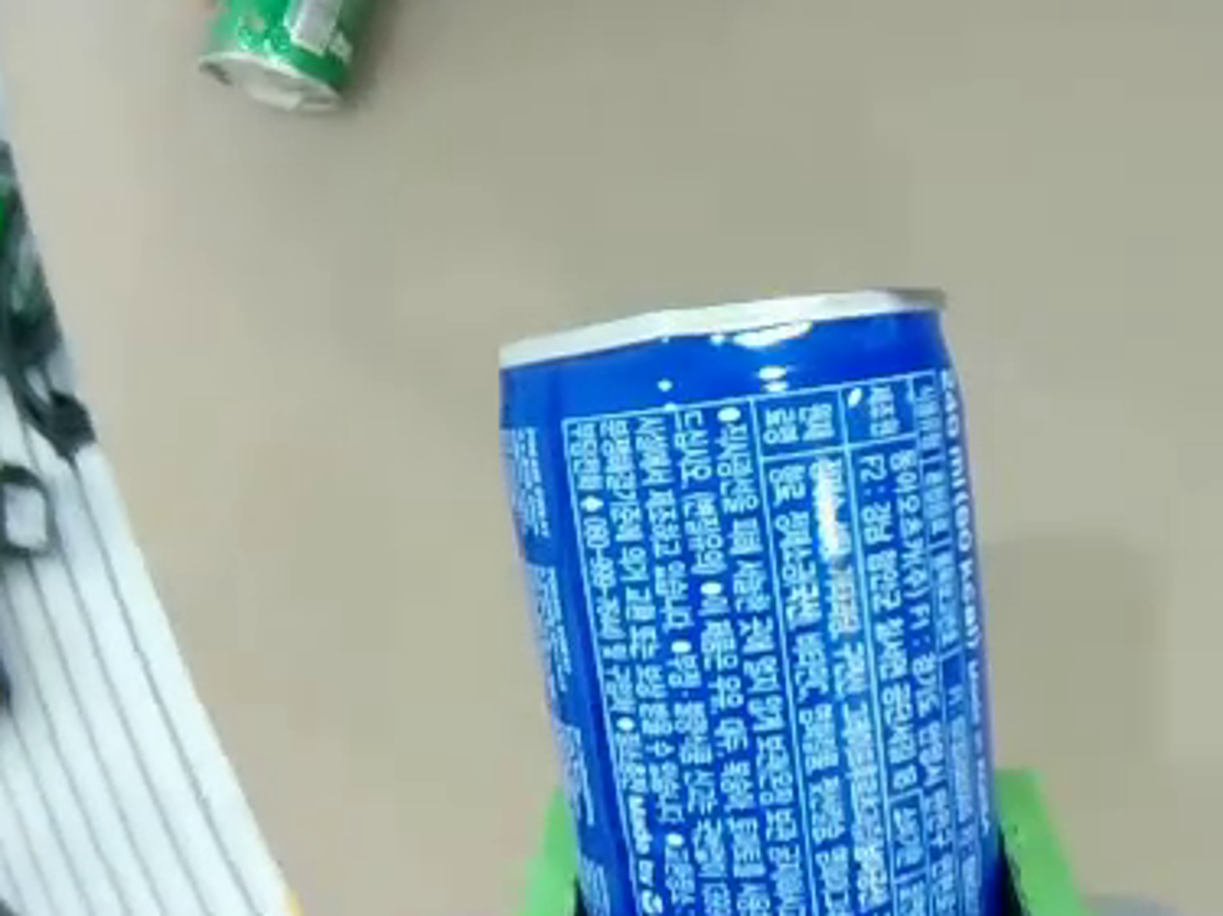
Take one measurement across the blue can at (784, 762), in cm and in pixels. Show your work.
Actual size: about 4.3 cm
Opposite edges: (565, 789), (989, 738)
Size in the image = sqrt((989 - 565)^2 + (789 - 738)^2) = 427 px
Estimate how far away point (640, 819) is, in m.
0.110
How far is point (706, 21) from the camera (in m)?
0.335
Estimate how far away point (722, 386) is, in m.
0.103
